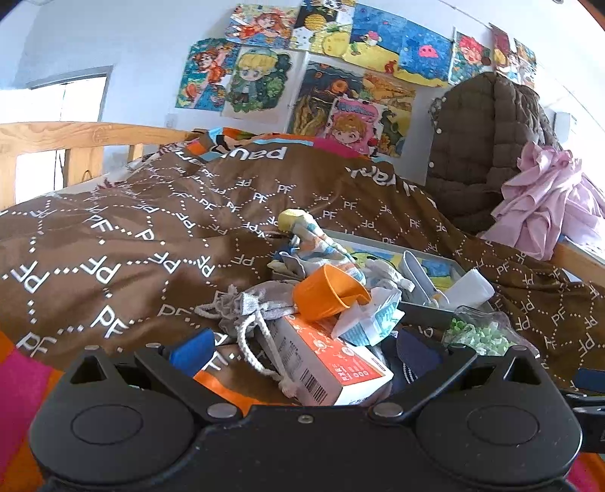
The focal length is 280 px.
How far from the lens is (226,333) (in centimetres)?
24.4

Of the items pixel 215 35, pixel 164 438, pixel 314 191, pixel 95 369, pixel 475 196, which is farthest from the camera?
pixel 215 35

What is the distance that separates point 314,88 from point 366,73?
25.5 centimetres

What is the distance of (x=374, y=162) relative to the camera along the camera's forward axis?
0.824 metres

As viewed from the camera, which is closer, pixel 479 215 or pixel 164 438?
pixel 164 438

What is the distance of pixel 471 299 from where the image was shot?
407mm

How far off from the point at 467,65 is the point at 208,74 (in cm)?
128.4

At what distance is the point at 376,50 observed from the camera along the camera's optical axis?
3.313 ft

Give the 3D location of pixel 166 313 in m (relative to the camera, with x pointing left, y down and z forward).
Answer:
(0.142, 0.053, 0.259)

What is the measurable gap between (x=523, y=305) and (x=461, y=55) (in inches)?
52.09

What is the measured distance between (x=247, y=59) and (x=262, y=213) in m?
0.932

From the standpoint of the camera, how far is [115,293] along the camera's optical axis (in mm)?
212

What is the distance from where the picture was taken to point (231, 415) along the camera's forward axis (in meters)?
0.057

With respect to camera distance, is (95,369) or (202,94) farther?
(202,94)

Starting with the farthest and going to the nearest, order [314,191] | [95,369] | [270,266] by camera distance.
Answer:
[314,191] > [270,266] > [95,369]

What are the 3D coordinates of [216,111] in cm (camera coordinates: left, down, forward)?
(40.8, -67.7, 111.0)

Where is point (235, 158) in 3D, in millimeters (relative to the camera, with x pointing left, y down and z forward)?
(198, -287, 740)

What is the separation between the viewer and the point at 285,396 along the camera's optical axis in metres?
0.212

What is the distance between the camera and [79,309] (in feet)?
0.587

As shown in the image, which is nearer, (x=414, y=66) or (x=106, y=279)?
(x=106, y=279)

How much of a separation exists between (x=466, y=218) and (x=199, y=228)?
31.19 inches

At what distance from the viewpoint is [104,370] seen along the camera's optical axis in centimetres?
6.5

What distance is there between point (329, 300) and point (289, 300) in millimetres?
40
